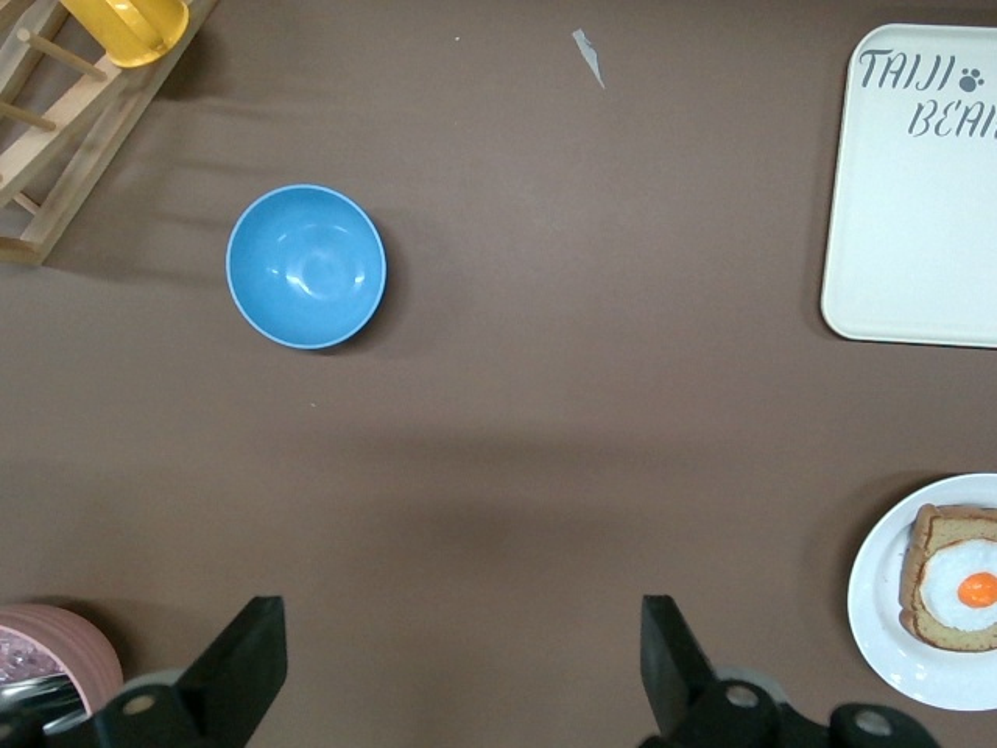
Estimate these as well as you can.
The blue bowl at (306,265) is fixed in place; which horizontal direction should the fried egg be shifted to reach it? Left
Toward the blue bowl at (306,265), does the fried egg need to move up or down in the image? Up
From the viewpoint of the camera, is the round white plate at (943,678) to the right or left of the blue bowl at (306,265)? Right
